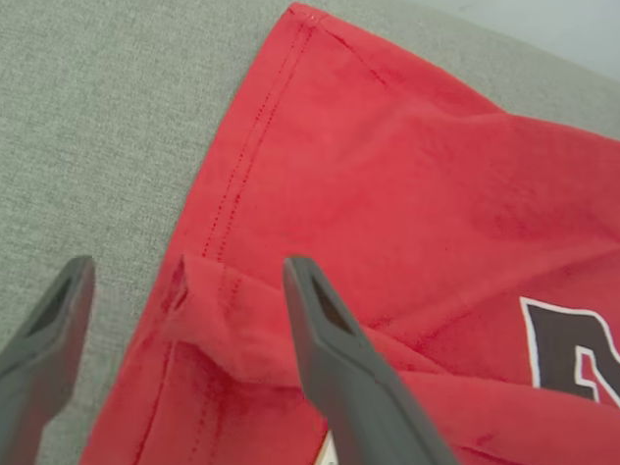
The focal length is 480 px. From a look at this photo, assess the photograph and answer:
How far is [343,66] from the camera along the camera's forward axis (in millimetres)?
217

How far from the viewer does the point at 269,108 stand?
0.193m

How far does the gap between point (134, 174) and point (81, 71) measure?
0.053 meters

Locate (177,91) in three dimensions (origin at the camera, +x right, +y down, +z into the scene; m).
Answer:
(-0.053, -0.057, 0.186)

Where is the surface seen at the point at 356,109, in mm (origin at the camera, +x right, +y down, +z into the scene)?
(18, -51, 210)

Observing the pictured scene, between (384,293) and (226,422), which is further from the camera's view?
(384,293)

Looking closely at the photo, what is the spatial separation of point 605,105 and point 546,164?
15.2cm

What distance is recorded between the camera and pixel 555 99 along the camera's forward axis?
305 mm

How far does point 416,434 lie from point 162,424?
0.246 feet

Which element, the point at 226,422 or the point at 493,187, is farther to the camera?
the point at 493,187

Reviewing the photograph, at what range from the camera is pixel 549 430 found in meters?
0.146

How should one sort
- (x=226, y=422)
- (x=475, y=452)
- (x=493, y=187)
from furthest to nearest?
(x=493, y=187) → (x=475, y=452) → (x=226, y=422)

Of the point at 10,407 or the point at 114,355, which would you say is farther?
the point at 114,355

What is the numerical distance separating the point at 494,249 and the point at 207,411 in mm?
122

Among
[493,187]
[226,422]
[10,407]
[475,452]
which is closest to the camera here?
[10,407]

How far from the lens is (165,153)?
169 millimetres

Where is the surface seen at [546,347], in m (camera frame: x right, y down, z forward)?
(0.080, 0.040, 0.192)

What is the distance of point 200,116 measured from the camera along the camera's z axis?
7.24 inches

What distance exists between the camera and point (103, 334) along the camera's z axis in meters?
0.132

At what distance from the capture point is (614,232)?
0.216 meters

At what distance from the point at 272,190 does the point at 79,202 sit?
0.222 feet

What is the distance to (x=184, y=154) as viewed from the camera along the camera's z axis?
0.564 ft

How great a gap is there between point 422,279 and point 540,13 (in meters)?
0.423
